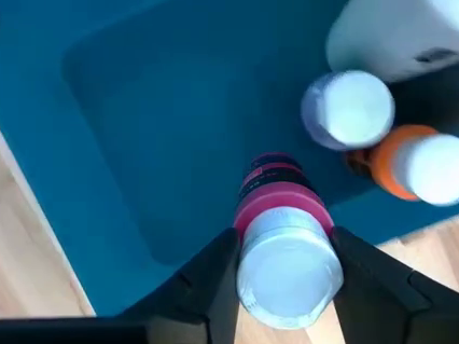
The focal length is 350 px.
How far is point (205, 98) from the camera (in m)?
0.228
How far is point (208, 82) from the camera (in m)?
0.226
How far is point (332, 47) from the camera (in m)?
0.202
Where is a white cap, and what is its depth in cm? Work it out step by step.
Position in the image: (435, 161)
Edge pixels: (419, 197), (451, 136)
Size in pixels = sqrt((451 - 419)^2 + (197 - 136)^2) = 69 px
Physical size ≈ 2.5 cm
Depth = focal length * physical size / size in pixels = 350 * 2.5 / 69 = 12.7 cm
